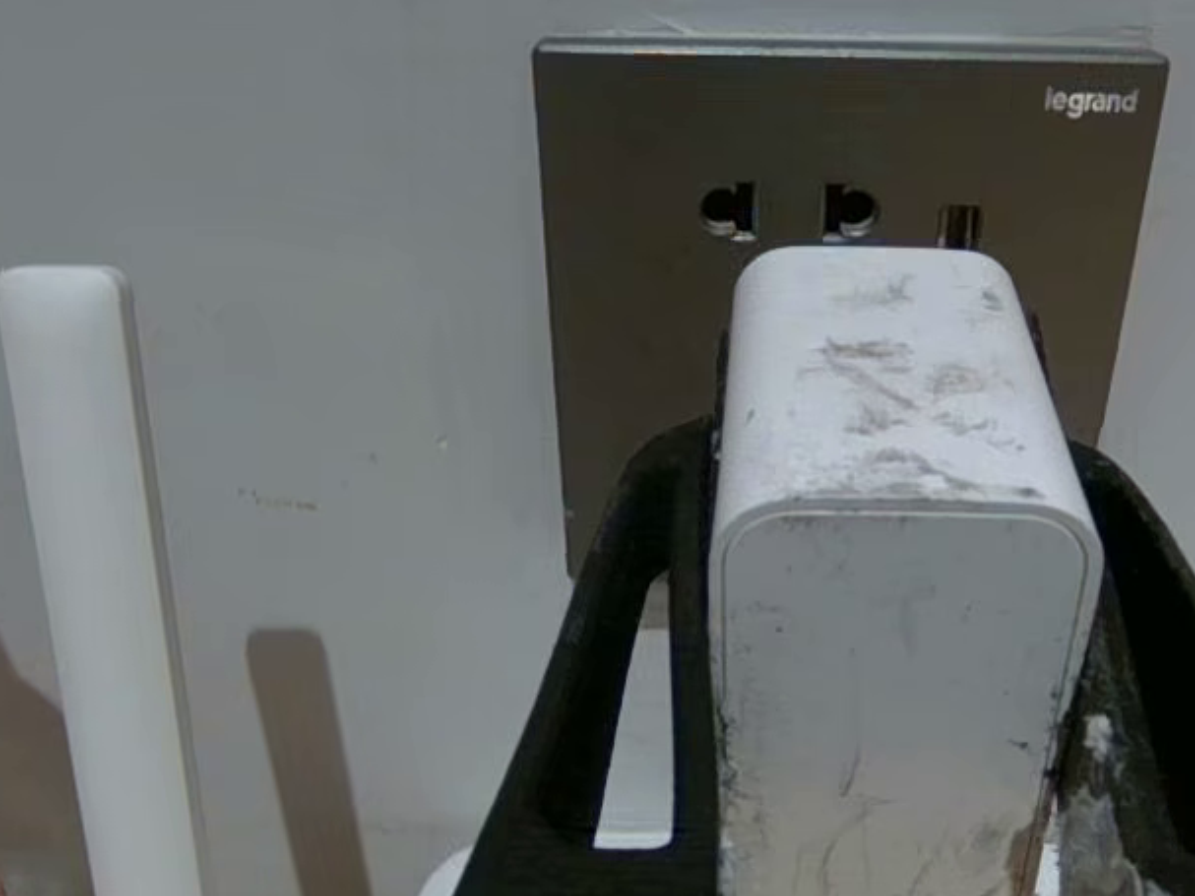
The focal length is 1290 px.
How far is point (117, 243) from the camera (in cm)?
18.9
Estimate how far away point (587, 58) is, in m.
0.17
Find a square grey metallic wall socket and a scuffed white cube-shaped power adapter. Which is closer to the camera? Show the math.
Square grey metallic wall socket: pixel (729, 148), depth ≈ 17.3 cm
Scuffed white cube-shaped power adapter: pixel (904, 548), depth ≈ 9.6 cm
Depths: 9.6 < 17.3
Closer: scuffed white cube-shaped power adapter
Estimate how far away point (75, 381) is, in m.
0.14
